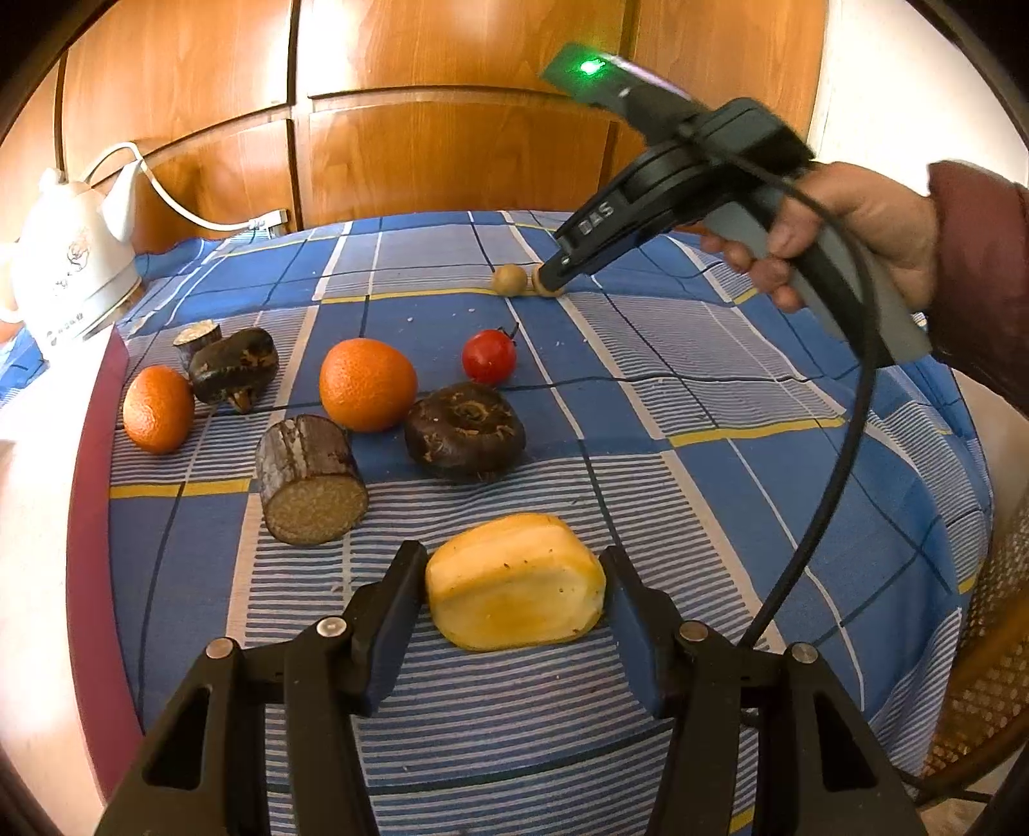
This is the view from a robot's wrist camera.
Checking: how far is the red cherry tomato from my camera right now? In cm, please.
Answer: 17.7 centimetres.
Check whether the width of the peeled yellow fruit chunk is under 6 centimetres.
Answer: Yes.
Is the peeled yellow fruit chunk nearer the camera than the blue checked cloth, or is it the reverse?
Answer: The peeled yellow fruit chunk.
